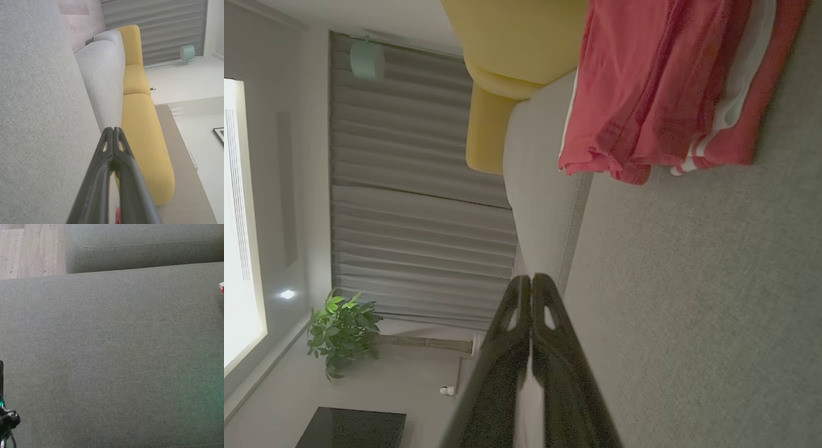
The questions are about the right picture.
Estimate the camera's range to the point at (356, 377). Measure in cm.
317.3 cm
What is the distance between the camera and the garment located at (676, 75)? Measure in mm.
163 mm
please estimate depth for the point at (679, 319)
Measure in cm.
19.7 cm
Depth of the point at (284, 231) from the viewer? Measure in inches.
134.8 in
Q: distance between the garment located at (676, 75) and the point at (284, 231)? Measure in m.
4.060 m
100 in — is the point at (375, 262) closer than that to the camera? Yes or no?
no
